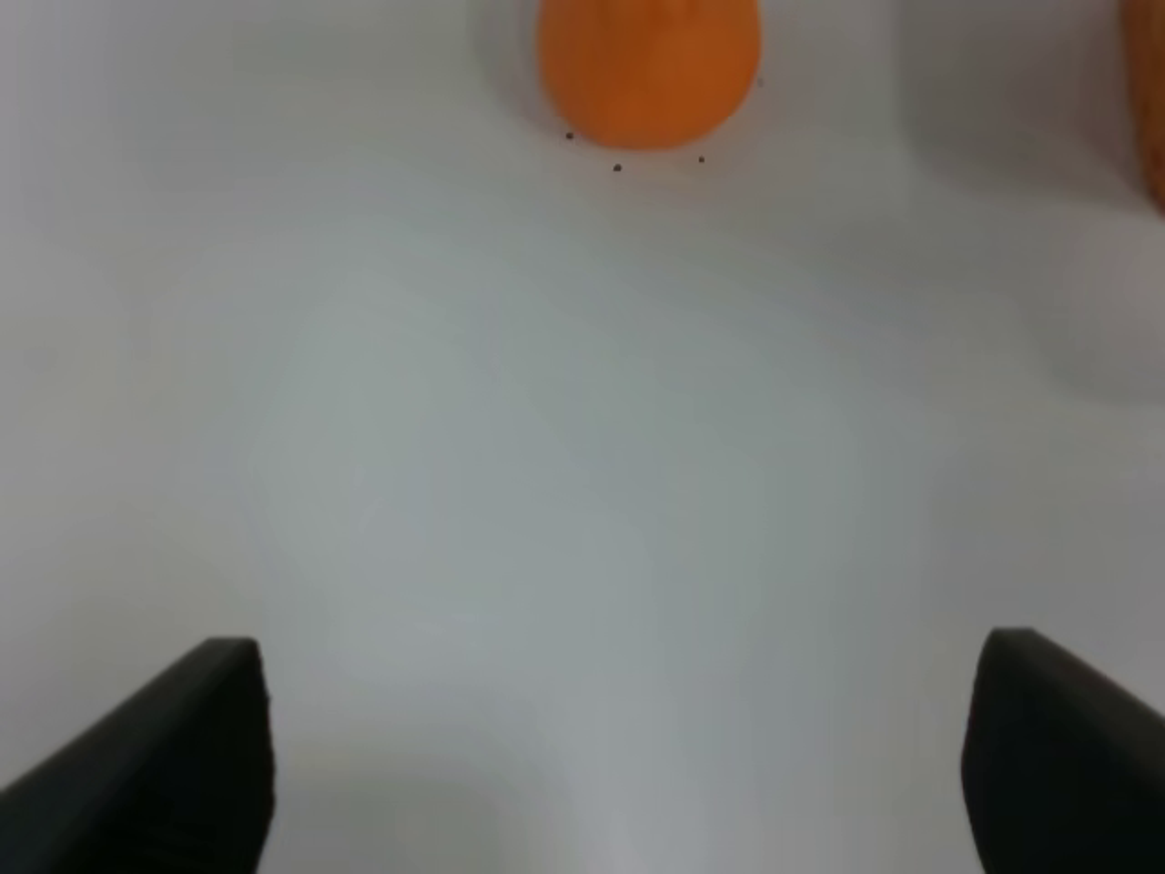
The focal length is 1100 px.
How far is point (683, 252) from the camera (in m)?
0.431
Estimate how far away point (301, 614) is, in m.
0.392
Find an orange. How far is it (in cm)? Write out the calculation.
Position in the image: (645, 73)
Edges: (541, 74), (754, 74)
Span in the image = 754 − 541 = 213 px
True span ≈ 7.9 cm
Depth = focal length × true span / span in the image = 1100 × 7.9 / 213 = 40.8 cm
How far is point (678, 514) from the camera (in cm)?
40.4
